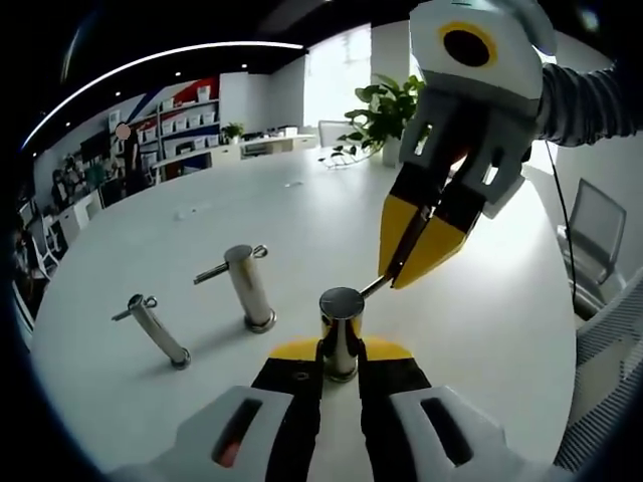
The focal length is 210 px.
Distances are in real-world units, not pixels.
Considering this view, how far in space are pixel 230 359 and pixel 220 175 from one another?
0.690m

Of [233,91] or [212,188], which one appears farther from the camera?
[233,91]

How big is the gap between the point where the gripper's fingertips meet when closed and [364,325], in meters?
0.042

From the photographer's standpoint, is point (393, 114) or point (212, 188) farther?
point (393, 114)

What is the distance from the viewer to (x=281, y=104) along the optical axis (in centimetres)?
418.0

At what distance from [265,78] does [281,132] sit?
8.491ft

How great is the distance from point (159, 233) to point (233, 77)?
18.574ft

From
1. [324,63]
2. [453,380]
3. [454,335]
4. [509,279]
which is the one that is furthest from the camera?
[324,63]

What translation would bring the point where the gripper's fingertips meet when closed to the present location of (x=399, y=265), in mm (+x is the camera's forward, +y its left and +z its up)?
(1, -32, 47)

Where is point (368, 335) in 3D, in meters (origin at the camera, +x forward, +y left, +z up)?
(0.146, -0.024, -0.066)

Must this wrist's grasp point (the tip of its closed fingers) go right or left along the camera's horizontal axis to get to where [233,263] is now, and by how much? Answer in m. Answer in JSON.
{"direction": "left", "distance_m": 0.063}

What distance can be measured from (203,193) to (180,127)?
4822 millimetres

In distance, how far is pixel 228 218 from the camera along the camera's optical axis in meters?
0.318

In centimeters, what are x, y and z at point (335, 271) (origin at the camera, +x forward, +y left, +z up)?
(21.0, 0.1, -2.5)

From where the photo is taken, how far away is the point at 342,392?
10.8 cm

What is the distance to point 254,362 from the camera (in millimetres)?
122

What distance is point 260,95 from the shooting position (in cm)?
418.1

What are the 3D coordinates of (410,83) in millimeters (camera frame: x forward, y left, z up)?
(551, -260, 567)

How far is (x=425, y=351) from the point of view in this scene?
0.428 ft

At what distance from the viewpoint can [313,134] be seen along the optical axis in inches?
148.98

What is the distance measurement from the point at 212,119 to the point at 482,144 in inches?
213.54

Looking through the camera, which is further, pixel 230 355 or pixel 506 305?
pixel 506 305

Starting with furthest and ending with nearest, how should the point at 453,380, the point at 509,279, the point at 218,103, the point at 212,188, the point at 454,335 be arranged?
the point at 218,103, the point at 212,188, the point at 509,279, the point at 454,335, the point at 453,380

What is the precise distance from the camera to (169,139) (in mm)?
3174

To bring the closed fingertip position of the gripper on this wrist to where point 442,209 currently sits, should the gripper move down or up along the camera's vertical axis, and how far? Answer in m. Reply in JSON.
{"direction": "up", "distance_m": 0.078}

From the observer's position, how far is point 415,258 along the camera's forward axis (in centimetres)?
10.6

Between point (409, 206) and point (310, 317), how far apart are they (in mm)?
110
